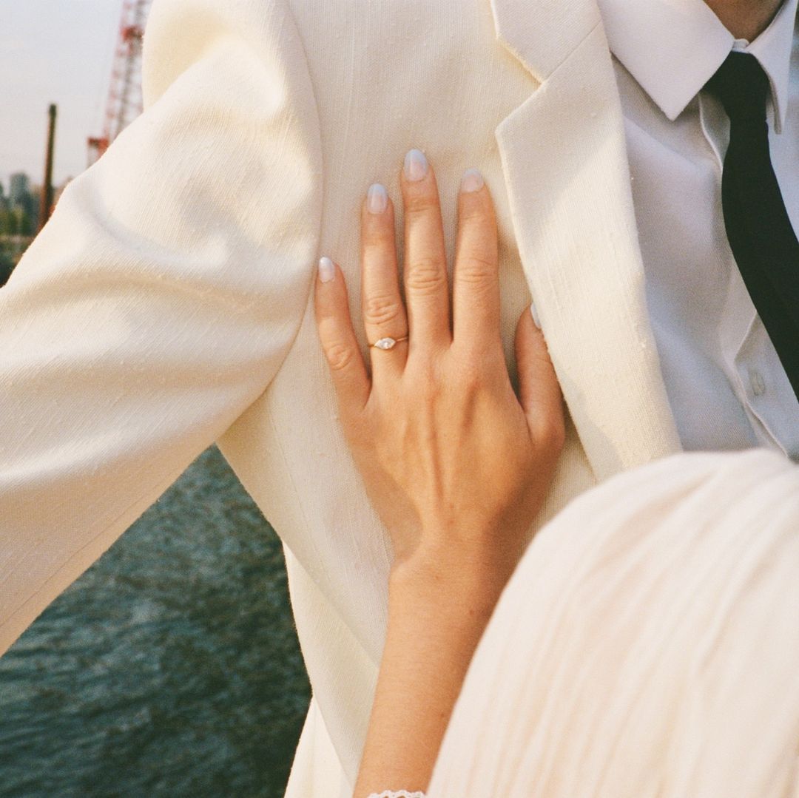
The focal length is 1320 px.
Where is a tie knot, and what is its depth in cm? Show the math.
Location: (740, 87)
Opposite edges: (730, 52), (751, 120)
Size in pixels = √((751 - 730)² + (120 - 52)²) = 71 px
True size ≈ 3.4 cm
Depth = focal length · true size / size in pixels = 1320 · 3.4 / 71 = 63.2 cm
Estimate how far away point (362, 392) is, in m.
0.580
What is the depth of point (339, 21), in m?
0.571
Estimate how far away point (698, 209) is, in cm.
61.2
